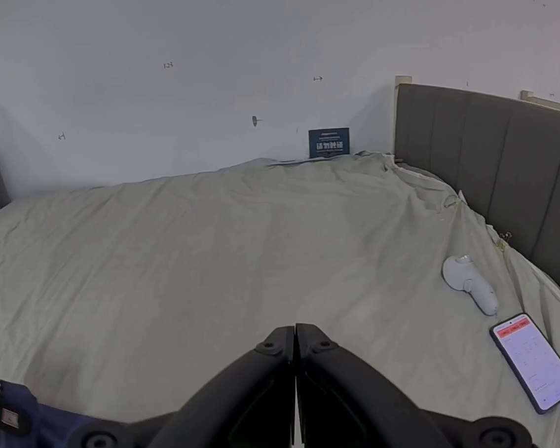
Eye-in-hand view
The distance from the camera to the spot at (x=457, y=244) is 48 cm.
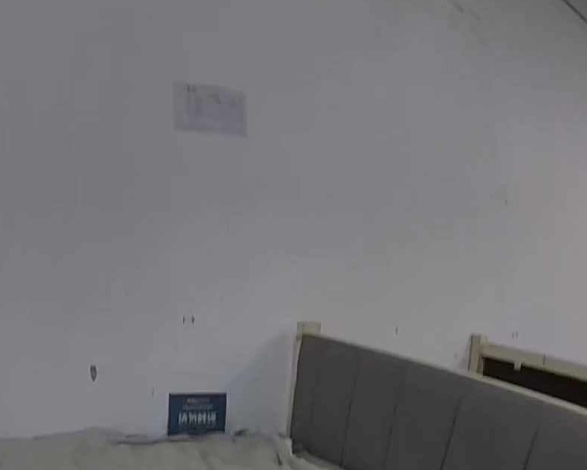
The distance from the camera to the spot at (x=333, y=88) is 149 cm.
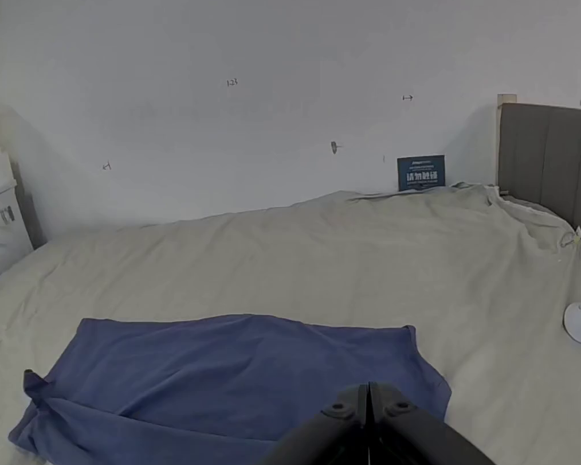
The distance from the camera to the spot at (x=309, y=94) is 107 cm.
